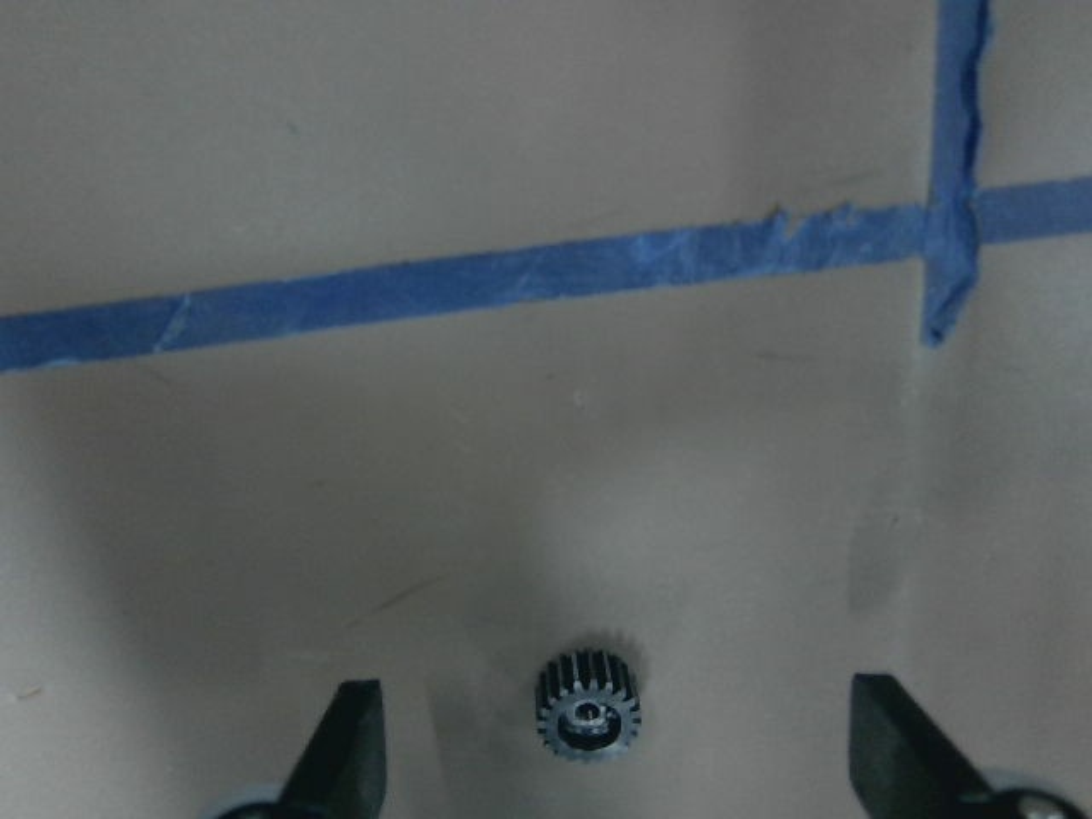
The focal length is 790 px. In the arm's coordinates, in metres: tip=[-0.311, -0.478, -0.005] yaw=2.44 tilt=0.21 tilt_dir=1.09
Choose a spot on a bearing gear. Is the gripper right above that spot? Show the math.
Bearing gear: at (586, 695)
Where the gripper would land: (610, 686)
Gap right in the picture ≈ -0.005 m
Gap up in the picture ≈ -0.002 m
Picture right, in the arm's axes = (cos(yaw), sin(yaw)) = (cos(2.44), sin(2.44)) = (-0.764, 0.645)
Picture up, in the arm's axes = (-sin(yaw), cos(yaw)) = (-0.645, -0.764)
Move = gap right · picture right + gap up · picture up = -0.005 · (-0.764, 0.645) + (-0.002) · (-0.645, -0.764) = (0.005, -0.002) m
Goal = tip + move = (-0.311, -0.478) + (0.005, -0.002) = (-0.306, -0.480) m
Length of the move = √(0.005² + (-0.002)²) = 0.005 m
Lined up (within 0.02 m)? 0.005 < 0.02, so yes
